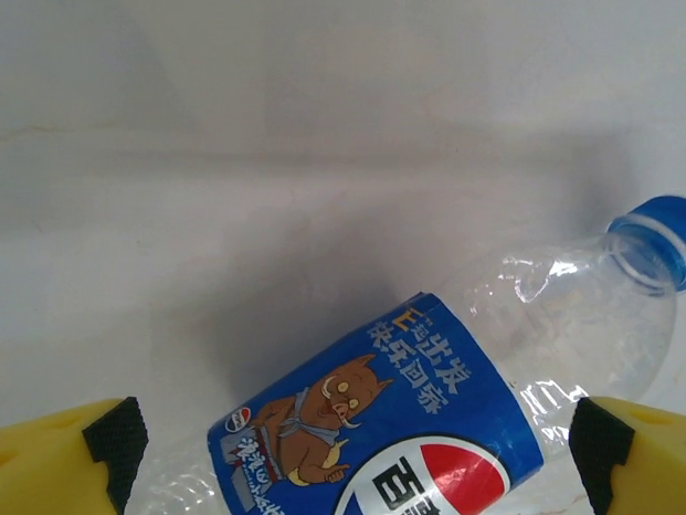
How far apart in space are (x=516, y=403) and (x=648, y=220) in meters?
0.08

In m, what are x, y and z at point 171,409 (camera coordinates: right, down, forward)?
(-0.059, 0.052, 0.149)

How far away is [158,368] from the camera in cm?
14.7

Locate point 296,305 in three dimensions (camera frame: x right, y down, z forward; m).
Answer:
(-0.016, 0.017, 0.154)

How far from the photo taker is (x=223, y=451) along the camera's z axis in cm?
11.4

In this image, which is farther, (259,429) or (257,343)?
(257,343)

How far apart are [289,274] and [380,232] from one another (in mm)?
36

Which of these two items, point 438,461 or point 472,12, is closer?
point 438,461

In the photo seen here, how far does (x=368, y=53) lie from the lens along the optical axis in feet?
0.51

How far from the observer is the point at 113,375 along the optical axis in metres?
0.14

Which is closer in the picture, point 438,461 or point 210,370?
point 438,461

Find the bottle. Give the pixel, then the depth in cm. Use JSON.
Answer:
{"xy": [435, 435], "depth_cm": 10.9}

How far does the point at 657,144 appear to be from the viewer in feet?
0.58

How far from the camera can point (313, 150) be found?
15.3 centimetres

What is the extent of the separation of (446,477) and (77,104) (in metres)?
0.16

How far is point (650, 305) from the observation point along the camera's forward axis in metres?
0.18

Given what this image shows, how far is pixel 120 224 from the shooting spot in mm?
143

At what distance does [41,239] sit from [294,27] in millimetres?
109
